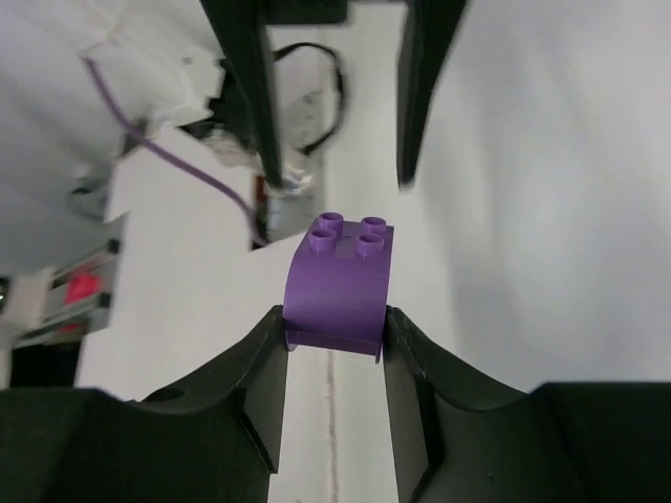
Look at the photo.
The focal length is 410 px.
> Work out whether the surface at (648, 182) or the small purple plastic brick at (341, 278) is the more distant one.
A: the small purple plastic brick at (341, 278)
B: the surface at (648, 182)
B
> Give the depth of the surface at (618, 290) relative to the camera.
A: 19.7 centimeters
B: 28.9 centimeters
B
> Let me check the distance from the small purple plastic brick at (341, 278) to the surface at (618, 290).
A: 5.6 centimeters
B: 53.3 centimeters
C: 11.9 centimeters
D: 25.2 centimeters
D
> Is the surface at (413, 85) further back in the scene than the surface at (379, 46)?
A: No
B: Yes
A
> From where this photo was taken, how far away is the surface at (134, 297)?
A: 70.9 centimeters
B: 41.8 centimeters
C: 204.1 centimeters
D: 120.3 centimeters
A
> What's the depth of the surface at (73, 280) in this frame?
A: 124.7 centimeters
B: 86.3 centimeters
B
